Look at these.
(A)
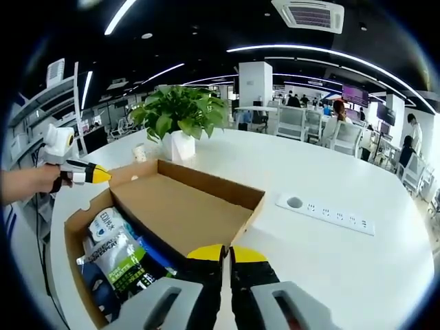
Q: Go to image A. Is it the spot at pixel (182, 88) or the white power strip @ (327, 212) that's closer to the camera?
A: the white power strip @ (327, 212)
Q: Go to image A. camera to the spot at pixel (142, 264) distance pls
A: around 14.2 cm
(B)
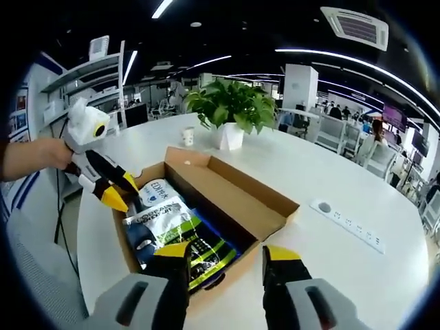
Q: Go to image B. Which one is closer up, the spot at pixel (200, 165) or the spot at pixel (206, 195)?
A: the spot at pixel (206, 195)
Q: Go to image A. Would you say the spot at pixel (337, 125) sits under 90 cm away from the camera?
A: no
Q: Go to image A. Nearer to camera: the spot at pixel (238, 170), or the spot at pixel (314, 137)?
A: the spot at pixel (238, 170)
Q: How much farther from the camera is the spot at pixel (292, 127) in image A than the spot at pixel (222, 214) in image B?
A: 179.5 cm
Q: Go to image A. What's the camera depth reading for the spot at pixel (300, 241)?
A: around 23.4 cm
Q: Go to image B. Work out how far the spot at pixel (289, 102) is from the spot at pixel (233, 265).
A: around 579.5 cm
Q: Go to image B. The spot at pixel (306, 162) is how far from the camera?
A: around 55.5 cm
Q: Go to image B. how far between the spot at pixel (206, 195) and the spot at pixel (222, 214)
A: around 4.7 cm
